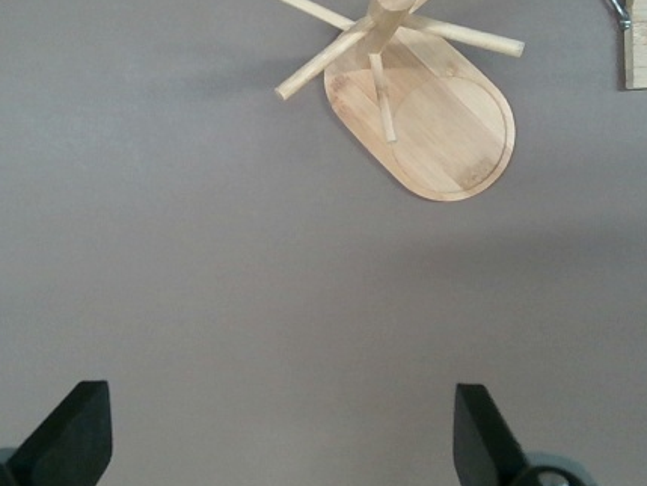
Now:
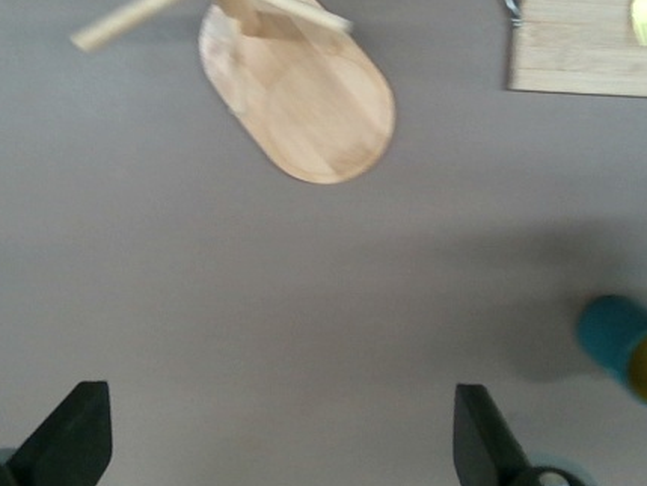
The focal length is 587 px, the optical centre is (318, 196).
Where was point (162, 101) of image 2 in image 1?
[290, 140]
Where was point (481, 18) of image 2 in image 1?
[590, 24]
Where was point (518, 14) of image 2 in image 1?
[627, 15]
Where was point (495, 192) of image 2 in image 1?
[621, 191]
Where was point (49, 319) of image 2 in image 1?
[199, 359]
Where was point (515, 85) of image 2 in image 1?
[632, 84]
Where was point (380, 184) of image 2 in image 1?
[507, 196]
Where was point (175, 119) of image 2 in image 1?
[304, 156]
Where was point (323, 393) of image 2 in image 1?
hidden
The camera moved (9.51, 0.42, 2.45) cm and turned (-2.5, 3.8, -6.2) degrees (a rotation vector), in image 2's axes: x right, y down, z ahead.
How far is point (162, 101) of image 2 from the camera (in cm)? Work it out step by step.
Same point in image 1: (290, 140)
Lens distortion: small
Corrected for the turn = (290, 140) rotated by (2.5, -3.8, 6.2) degrees = (258, 109)
Parallax in x = 258 - 162 = 96 px
Pixels from centre = 258 - 318 = -60 px
Depth = (focal length × move right - pixels from centre × move ahead) / parallax = (587 × 9.51 - (-60) × 2.45) / 96 = (5582.37 - (-147)) / 96 = 5729.37 / 96 = 59.7 cm
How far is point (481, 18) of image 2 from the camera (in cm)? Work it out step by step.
Same point in image 1: (590, 24)
Lens distortion: small
Corrected for the turn = (590, 24) rotated by (2.5, -3.8, 6.2) degrees = (565, 29)
Parallax in x = 565 - 481 = 84 px
Pixels from centre = 565 - 318 = 247 px
Depth = (focal length × move right - pixels from centre × move ahead) / parallax = (587 × 9.51 - 247 × 2.45) / 84 = (5582.37 - 605.15) / 84 = 4977.22 / 84 = 59.3 cm
